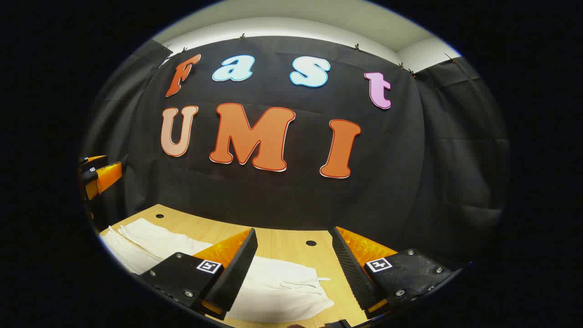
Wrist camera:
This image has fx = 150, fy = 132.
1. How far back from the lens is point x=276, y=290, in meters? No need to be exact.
Somewhere near 0.32 meters.
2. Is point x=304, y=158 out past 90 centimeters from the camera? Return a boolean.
false
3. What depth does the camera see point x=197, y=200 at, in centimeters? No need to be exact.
Depth: 67 centimeters.
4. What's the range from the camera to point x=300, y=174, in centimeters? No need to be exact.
About 67 centimeters.
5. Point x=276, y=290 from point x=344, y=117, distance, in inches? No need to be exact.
Estimated: 32 inches.
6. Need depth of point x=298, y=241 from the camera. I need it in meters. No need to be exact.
I'd estimate 0.67 meters.
